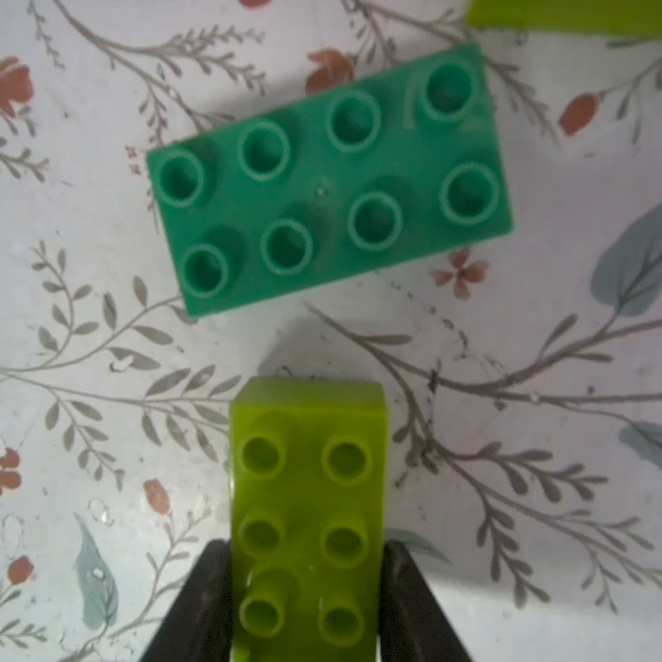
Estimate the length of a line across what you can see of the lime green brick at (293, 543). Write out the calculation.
True size: about 3.1 cm
Opposite edges: (230, 541), (383, 548)
Size in the image = sqrt((383 - 230)^2 + (548 - 541)^2) = 153 px
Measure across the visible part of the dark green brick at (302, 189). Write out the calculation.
True size: about 6.2 cm
Opposite edges: (164, 228), (498, 135)
Size in the image = sqrt((498 - 164)^2 + (228 - 135)^2) = 347 px
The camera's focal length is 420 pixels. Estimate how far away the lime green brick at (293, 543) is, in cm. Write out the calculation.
Depth = focal length * true size / size in the image = 420 * 3.1 / 153 = 8.5 cm
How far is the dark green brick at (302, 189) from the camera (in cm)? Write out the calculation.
Depth = focal length * true size / size in the image = 420 * 6.2 / 347 = 7.5 cm
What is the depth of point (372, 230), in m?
0.076
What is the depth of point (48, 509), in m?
0.118
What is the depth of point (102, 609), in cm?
12.0
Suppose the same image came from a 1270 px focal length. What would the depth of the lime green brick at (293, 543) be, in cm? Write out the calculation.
Depth = focal length * true size / size in the image = 1270 * 3.1 / 153 = 25.7 cm
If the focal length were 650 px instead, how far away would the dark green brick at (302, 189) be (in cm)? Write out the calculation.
Depth = focal length * true size / size in the image = 650 * 6.2 / 347 = 11.6 cm
